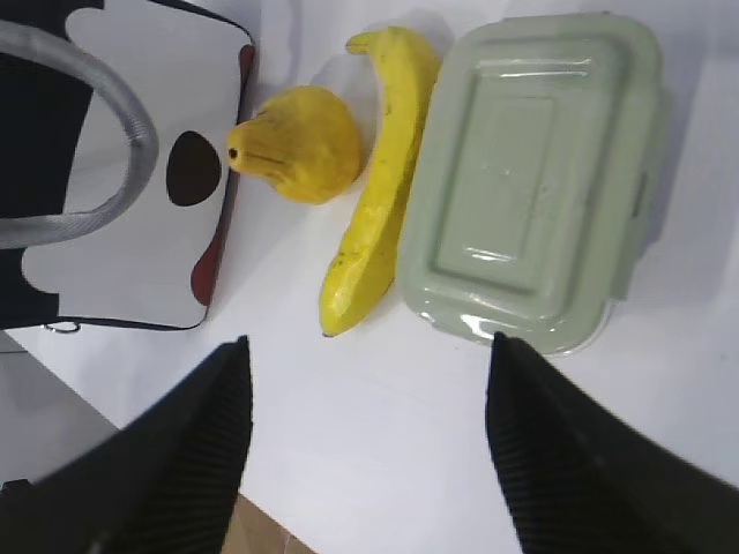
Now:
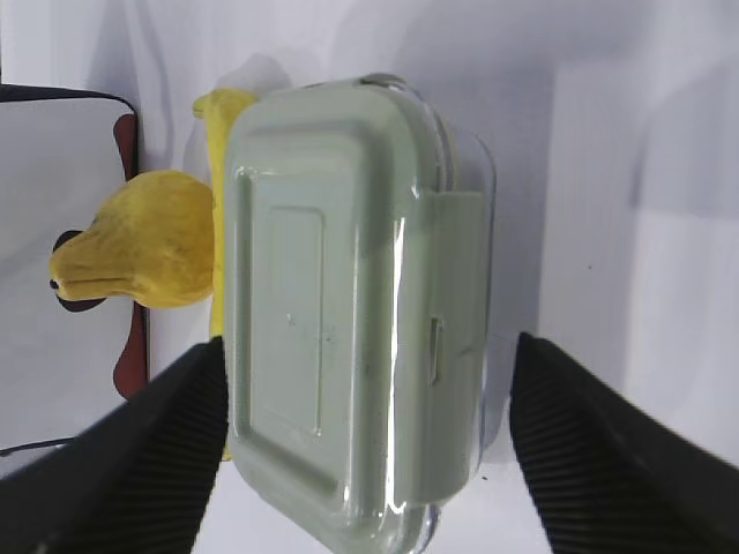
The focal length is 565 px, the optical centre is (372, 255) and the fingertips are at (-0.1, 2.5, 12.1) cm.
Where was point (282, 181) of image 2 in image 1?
[519, 76]
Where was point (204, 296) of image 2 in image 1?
[333, 196]
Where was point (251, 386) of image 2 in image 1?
[444, 235]
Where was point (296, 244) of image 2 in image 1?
[524, 121]
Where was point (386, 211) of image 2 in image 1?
[622, 95]
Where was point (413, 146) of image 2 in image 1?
[654, 52]
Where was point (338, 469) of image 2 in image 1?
[538, 279]
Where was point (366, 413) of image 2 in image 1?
[578, 234]
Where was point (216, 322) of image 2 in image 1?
[370, 207]
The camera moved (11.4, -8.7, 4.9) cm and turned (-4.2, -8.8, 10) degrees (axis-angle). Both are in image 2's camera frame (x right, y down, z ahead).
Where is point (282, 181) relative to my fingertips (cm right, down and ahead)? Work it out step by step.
Match in image 1: (519, 76)
Lens distortion: small
With the camera's turn undone = (519, 76) rotated by (4.2, 8.8, -10) degrees = (581, -14)
Parallax in x = 581 − 282 = 299 px
Pixels from centre = 581 − 372 = 209 px
Depth = (focal length × move right − pixels from centre × move ahead) ÷ parallax = (565 × 11.4 − 209 × 4.9) ÷ 299 = (6441 − 1024.1) ÷ 299 = 5416.9 ÷ 299 = 18.1 cm
Right of the camera = (x − centre x) × depth ÷ focal length = (282 − 372) × 18.1 ÷ 565 = -2.9 cm
Down from the camera = (y − centre y) × depth ÷ focal length = (181 − 255) × 18.1 ÷ 565 = -2.4 cm
From the fingertips = (right, down, depth) − fingertips = (-2.9, -2.4, 18.1) − (-0.1, 2.5, 12.1) = (-2.8, -4.9, 6.0) cm
Is that point where the fingertips would close? no
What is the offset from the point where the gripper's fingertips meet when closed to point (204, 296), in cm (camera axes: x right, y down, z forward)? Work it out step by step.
Match in image 1: (333, 196)
Lens distortion: small
With the camera's turn undone = (333, 196) rotated by (4.2, 8.8, -10) degrees = (406, 154)
Parallax in x = 406 − 204 = 202 px
Pixels from centre = 406 − 372 = 34 px
Depth = (focal length × move right − pixels from centre × move ahead) ÷ parallax = (565 × 11.4 − 34 × 4.9) ÷ 202 = (6441 − 166.6) ÷ 202 = 6274.4 ÷ 202 = 31.1 cm
Right of the camera = (x − centre x) × depth ÷ focal length = (204 − 372) × 31.1 ÷ 565 = -9.2 cm
Down from the camera = (y − centre y) × depth ÷ focal length = (296 − 255) × 31.1 ÷ 565 = 2.3 cm
From the fingertips = (right, down, depth) − fingertips = (-9.2, 2.3, 31.1) − (-0.1, 2.5, 12.1) = (-9.1, -0.2, 19.0) cm
Is that point where the fingertips would close? no
